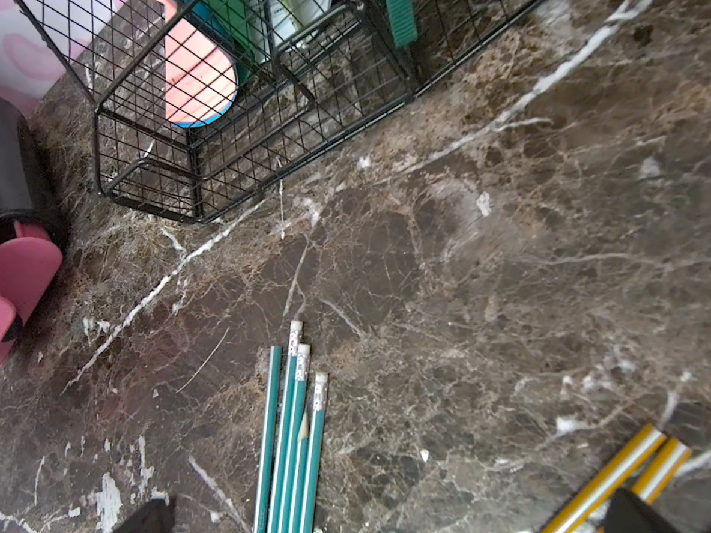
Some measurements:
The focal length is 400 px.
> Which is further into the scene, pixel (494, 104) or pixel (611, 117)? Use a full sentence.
Of pixel (494, 104) and pixel (611, 117), the one farther from the camera is pixel (494, 104).
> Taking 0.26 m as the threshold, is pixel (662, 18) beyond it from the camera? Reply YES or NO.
NO
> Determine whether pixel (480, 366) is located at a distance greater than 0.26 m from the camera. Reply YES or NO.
NO
